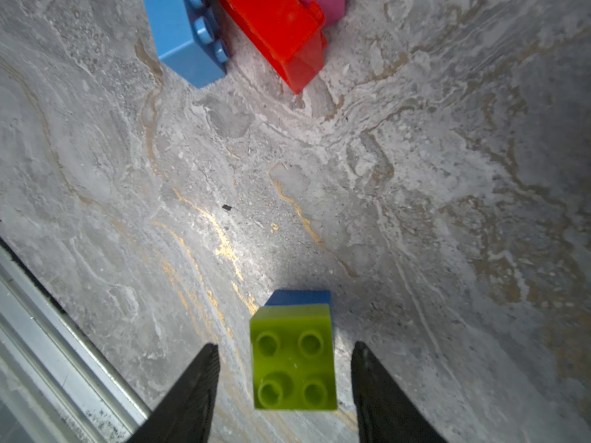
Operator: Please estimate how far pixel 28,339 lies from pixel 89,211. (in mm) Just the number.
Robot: 106
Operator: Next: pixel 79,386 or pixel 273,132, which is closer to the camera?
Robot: pixel 273,132
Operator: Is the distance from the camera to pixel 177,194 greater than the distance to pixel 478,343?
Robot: yes
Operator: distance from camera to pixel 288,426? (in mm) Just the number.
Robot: 142
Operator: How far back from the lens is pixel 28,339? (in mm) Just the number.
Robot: 174
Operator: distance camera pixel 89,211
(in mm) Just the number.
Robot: 158
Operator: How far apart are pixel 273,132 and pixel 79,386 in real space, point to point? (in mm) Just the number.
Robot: 209
